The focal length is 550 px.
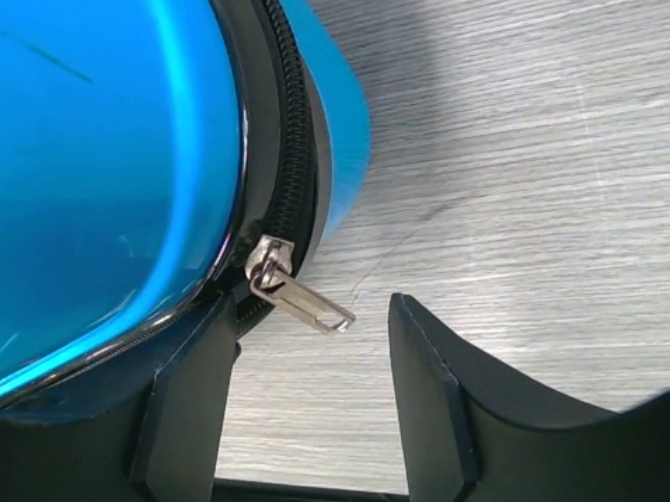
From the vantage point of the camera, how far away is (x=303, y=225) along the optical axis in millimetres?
140

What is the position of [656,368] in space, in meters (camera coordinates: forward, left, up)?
(0.234, -0.135, -0.049)

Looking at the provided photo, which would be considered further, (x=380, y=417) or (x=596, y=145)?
(x=380, y=417)

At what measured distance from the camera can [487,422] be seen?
0.219 feet

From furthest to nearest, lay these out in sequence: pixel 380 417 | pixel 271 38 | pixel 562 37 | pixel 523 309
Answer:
pixel 380 417 → pixel 523 309 → pixel 562 37 → pixel 271 38

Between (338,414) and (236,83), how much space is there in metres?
0.210

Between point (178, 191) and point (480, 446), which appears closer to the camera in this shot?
point (480, 446)

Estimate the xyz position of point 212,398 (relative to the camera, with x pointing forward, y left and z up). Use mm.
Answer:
(123, 28, -33)

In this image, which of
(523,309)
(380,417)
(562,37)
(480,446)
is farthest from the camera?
(380,417)

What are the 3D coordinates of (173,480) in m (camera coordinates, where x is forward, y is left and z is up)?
(0.091, 0.027, -0.038)

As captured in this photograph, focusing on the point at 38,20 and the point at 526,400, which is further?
the point at 38,20

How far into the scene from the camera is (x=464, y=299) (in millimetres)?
253

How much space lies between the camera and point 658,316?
9.01 inches

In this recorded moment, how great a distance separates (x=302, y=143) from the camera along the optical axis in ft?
0.438

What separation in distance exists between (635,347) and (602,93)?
10.6 cm

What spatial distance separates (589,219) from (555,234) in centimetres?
1.4

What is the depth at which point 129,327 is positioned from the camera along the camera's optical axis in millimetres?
119

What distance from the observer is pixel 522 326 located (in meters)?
0.248

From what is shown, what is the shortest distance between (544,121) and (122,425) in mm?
205

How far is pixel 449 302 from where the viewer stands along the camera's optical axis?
0.255 metres

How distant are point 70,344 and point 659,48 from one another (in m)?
0.220

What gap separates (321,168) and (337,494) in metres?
0.221

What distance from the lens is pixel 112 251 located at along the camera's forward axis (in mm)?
112
